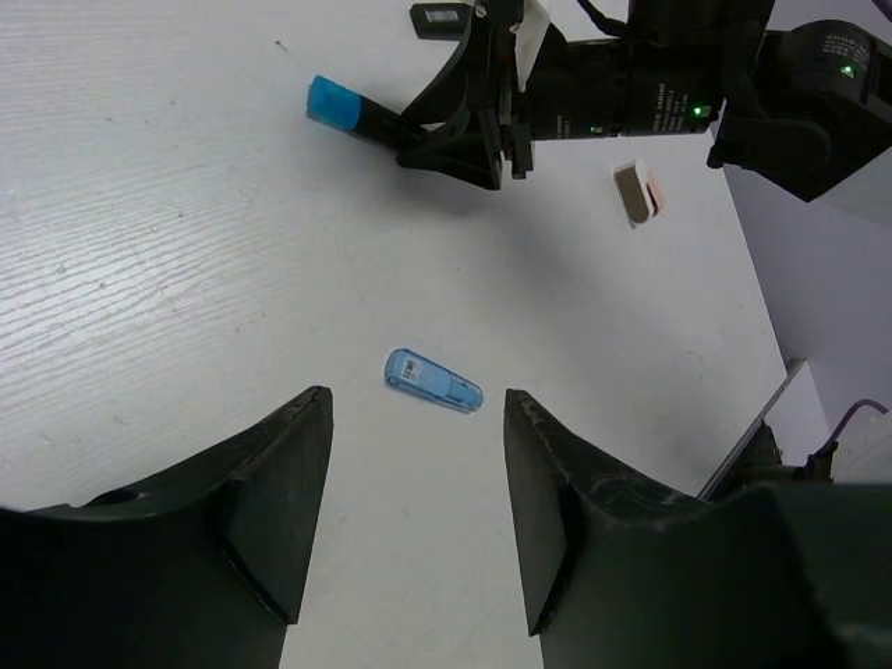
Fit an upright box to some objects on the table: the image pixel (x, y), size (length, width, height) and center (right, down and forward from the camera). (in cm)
1. light blue eraser: [329, 103], [3.5, 2.3, 1.9], [-7.7, -15.5, 37.1] cm

